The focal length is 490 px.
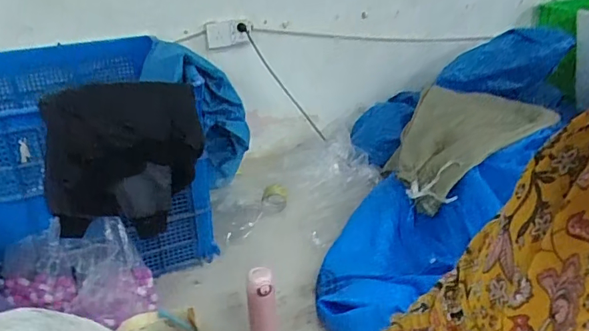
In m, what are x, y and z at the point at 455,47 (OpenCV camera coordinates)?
(0.751, -0.549, 2.265)

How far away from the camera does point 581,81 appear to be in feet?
6.656

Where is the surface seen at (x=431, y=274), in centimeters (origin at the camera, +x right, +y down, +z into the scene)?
(33.4, 26.7, 118.8)

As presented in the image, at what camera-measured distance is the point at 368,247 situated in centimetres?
139.1

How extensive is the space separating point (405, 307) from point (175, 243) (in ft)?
2.092

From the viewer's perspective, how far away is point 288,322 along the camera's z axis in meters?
1.226

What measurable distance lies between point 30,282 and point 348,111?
134.6 centimetres

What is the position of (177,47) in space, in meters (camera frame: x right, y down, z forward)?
(-0.292, -0.293, 1.210)

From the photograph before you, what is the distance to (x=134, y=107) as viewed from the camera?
1076 millimetres

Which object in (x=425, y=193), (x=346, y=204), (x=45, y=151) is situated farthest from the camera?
(x=346, y=204)

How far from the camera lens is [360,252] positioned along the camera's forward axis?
1384 mm

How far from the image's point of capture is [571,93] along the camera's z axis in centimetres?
209.0

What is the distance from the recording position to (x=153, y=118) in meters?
1.137

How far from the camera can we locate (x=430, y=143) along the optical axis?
1.580 metres

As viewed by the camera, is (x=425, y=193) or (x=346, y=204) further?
(x=346, y=204)

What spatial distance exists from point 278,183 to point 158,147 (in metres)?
0.619

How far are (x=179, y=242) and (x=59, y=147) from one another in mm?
448

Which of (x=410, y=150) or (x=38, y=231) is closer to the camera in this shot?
(x=38, y=231)

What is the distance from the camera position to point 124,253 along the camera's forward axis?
1177mm

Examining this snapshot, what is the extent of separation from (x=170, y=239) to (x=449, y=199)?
793 mm

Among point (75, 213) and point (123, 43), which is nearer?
point (75, 213)

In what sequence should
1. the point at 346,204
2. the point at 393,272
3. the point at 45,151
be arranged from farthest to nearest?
the point at 346,204, the point at 393,272, the point at 45,151

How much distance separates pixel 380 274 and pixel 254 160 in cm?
85.9
